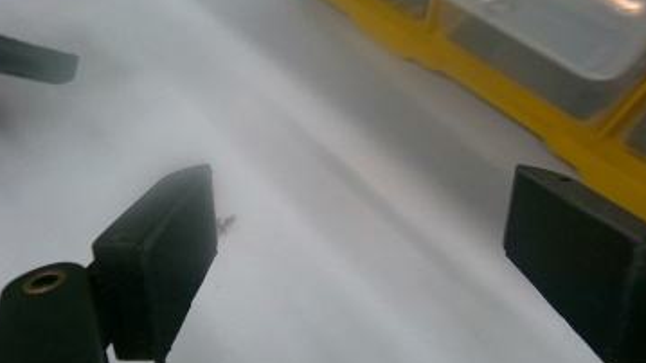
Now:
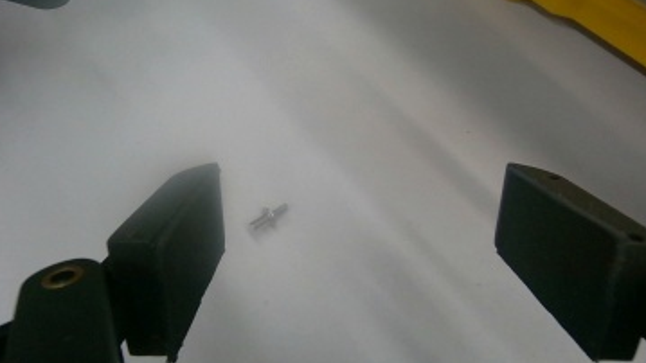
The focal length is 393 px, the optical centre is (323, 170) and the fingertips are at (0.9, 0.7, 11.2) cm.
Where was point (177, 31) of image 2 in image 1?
[155, 94]
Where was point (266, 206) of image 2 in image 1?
[219, 216]
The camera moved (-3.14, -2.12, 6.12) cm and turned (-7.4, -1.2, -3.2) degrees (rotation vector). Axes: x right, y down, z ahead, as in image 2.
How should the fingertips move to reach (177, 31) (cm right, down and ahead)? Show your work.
In image 1: (155, 94)
Lens distortion: small
Corrected for the turn = (155, 94) rotated by (7.4, 1.2, 3.2) degrees = (165, 31)
Shift in x = 165 − 177 = -12 px
Pixels from centre = 165 − 323 = -158 px
Depth = (focal length × move right − pixels from centre × move ahead) / shift = (393 × (-3.14) − (-158) × 6.12) / (-12) = (-1234.02 − (-966.96)) / (-12) = -267.06 / (-12) = 22.3 cm
Right of the camera = (x − centre x) × depth / focal length = (177 − 323) × 22.3 / 393 = -8.3 cm
Down from the camera = (y − centre y) × depth / focal length = (31 − 170) × 22.3 / 393 = -7.9 cm
From the fingertips = (right, down, depth) − fingertips = (-8.3, -7.9, 22.3) − (0.9, 0.7, 11.2) = (-9.2, -8.6, 11.1) cm
Is that point where the fingertips would close? no
